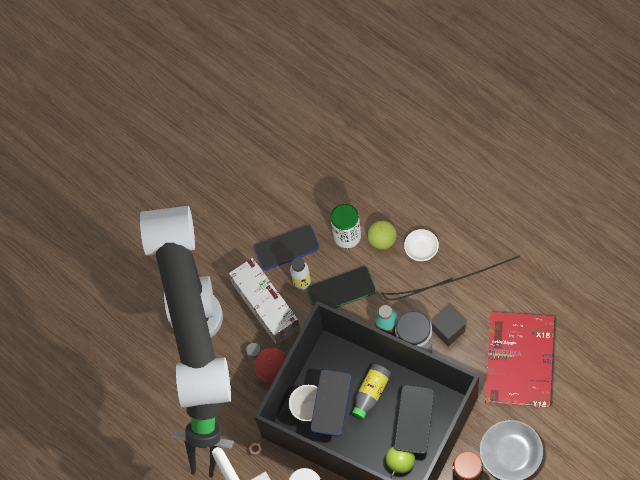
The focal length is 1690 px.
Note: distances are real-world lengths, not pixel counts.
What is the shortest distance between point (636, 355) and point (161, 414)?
3.599 feet

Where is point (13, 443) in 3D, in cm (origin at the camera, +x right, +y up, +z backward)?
(-70.5, -46.8, -389.5)

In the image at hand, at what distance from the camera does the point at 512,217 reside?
4021mm

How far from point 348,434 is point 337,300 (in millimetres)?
323

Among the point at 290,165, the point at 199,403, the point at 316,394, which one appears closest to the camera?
the point at 199,403

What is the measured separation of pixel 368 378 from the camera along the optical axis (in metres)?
3.845

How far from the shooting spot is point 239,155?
413.2cm

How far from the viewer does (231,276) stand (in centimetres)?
393.7

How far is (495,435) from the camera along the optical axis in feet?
12.510

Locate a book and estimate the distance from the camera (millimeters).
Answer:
[519, 359], 3870 millimeters

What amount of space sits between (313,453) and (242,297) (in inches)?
17.58

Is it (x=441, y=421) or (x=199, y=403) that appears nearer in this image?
(x=199, y=403)

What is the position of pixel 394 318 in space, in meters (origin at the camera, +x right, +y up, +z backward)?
(0.168, -0.177, -3.828)

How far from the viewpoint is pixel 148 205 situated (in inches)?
161.36

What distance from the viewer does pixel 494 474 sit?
3.765 m

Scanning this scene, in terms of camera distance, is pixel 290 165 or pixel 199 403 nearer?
pixel 199 403

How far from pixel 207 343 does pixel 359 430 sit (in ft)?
1.613

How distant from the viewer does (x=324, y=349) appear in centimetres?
392.6

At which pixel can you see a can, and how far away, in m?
[345,225], 3.910 m
